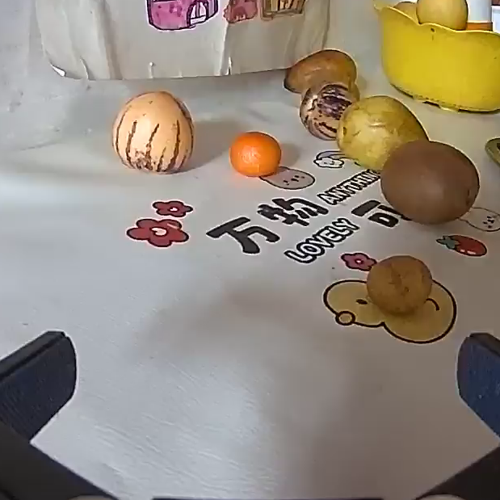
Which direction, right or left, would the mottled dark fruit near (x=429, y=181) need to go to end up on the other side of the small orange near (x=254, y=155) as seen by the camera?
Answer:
Left
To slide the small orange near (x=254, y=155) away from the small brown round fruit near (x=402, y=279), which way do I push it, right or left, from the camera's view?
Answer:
Left
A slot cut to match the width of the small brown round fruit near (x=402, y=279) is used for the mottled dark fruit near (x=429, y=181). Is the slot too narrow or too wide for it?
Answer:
Too narrow
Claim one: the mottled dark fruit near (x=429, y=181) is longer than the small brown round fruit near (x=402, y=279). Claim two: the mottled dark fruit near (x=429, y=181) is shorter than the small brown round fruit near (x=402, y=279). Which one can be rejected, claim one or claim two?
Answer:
Claim two
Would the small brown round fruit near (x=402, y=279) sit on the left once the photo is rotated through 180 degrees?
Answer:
Yes
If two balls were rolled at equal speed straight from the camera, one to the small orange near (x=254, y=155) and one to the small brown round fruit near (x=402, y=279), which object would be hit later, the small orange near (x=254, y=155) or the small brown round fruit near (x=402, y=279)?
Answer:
The small orange
